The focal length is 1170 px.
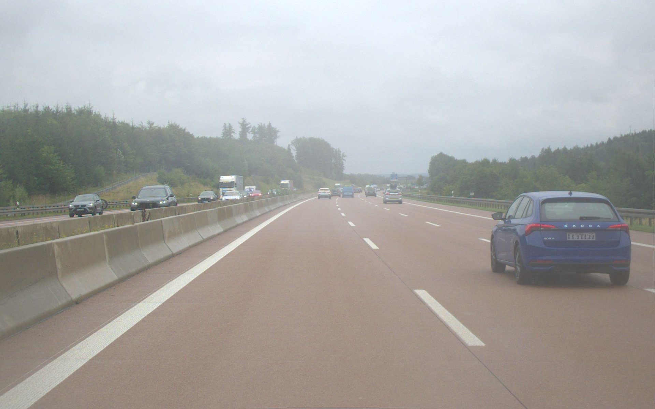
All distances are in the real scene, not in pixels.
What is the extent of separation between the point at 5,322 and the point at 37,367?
1.96 m

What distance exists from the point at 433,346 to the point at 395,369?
138cm

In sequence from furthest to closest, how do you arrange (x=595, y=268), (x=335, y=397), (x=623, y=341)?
(x=595, y=268) → (x=623, y=341) → (x=335, y=397)

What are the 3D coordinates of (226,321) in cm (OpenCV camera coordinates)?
(-111, 134, 1305)

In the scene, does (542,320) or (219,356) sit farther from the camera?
(542,320)

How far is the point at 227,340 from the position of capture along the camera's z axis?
449 inches

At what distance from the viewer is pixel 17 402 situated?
321 inches

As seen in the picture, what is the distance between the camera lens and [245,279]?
1873cm

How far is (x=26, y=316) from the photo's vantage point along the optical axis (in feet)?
39.8

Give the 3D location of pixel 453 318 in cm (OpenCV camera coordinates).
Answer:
(149, 136, 1356)

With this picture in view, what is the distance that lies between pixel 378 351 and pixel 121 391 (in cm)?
301

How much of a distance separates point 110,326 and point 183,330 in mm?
1045

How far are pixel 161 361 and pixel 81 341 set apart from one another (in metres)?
1.66

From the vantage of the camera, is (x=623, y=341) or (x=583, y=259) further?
(x=583, y=259)

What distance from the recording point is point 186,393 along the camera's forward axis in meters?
8.47

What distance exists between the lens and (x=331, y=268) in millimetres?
21510

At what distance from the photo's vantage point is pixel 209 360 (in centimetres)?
1011

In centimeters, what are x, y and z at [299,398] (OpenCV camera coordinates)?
(-19, 141, 837)

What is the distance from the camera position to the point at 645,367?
9.97m

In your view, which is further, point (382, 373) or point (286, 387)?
point (382, 373)

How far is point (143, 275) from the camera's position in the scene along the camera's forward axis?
62.8 feet

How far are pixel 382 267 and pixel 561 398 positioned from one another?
44.6 ft

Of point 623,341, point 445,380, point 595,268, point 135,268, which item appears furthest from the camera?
point 135,268
